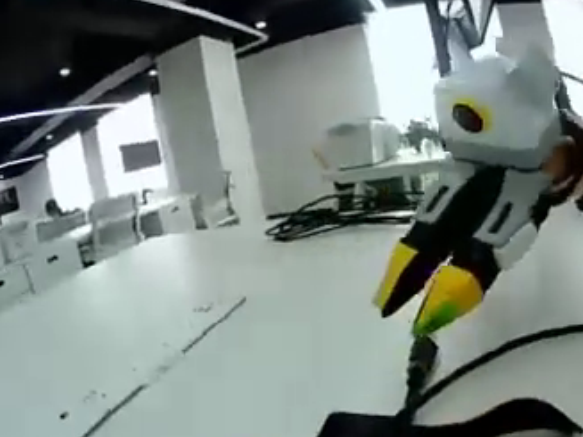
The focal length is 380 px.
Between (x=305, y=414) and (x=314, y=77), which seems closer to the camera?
(x=305, y=414)

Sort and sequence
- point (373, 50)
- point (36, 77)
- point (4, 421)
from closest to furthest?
point (4, 421), point (36, 77), point (373, 50)

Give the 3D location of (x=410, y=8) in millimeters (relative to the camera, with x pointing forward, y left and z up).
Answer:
(4055, -1436, 2720)

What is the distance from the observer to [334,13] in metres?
4.400

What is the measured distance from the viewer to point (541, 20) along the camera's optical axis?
3.253m

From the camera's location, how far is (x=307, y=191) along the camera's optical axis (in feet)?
16.762

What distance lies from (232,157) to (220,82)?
91.4 centimetres

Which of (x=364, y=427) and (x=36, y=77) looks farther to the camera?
(x=36, y=77)

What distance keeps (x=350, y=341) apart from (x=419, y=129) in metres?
2.933

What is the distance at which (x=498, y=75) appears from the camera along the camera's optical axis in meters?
0.185

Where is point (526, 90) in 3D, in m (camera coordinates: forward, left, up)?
(0.179, -0.134, 0.080)

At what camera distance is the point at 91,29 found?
313.4cm

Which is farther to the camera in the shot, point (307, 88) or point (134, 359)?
point (307, 88)

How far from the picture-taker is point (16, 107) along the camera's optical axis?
3.996 metres

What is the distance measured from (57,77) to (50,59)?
0.538 m

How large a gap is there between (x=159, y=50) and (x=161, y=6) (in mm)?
1134

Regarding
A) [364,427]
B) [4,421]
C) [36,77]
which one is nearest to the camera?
[364,427]

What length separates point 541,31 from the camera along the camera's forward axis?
129.79 inches

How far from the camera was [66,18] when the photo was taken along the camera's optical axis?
2.724m

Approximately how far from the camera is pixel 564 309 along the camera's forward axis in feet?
0.775

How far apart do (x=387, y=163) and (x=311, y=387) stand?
85.25 inches

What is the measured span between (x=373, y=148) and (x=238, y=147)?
245.3cm

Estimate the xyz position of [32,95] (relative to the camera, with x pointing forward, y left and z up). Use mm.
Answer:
(3934, 3399, 1771)
